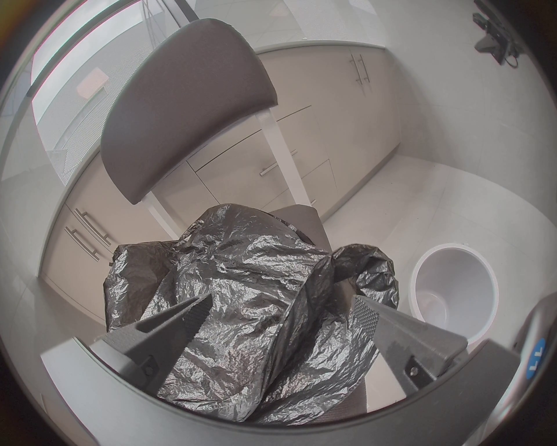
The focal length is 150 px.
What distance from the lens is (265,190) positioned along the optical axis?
500 millimetres

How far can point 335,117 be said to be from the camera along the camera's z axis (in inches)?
19.84

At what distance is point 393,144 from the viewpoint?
796 mm

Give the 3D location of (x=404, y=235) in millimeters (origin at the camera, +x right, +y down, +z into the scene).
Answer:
(550, 53, 537)

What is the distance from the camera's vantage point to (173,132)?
0.602 feet

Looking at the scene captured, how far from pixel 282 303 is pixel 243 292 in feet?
0.15

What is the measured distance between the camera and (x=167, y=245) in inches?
11.99

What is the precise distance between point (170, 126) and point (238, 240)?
8.32 inches

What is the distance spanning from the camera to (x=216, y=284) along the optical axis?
0.17 meters

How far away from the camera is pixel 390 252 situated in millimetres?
524

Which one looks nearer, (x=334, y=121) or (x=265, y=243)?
(x=265, y=243)

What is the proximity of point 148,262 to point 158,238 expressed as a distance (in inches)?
7.15

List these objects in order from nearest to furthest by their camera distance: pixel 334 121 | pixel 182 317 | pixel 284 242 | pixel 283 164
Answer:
pixel 182 317 < pixel 284 242 < pixel 283 164 < pixel 334 121

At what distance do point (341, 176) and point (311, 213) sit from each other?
50.4cm

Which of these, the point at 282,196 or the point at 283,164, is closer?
the point at 283,164

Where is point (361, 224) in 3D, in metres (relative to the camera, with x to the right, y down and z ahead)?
(0.409, 0.004, 0.688)

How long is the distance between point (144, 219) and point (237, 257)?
1.176 ft

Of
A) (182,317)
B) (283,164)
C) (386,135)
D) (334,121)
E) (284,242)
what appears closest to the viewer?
(182,317)

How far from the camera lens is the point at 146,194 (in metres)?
0.28

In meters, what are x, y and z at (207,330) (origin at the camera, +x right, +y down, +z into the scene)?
(-0.078, 0.117, 0.133)

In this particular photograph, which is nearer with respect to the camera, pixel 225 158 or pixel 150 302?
pixel 150 302

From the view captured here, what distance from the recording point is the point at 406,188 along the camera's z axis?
27.54 inches

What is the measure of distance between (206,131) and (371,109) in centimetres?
82.7
